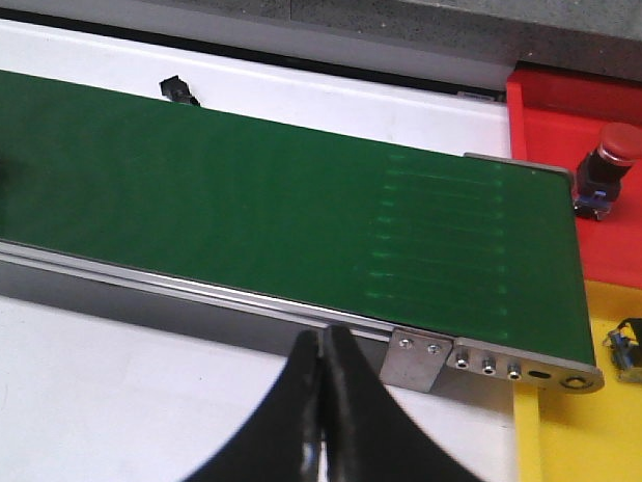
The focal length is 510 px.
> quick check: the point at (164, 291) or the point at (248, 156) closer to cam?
The point at (164, 291)
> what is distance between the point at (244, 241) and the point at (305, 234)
~3.8 cm
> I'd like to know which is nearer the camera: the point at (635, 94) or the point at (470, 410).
The point at (470, 410)
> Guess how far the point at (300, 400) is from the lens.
~8.3 cm
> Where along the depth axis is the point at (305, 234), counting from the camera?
~31.5 cm
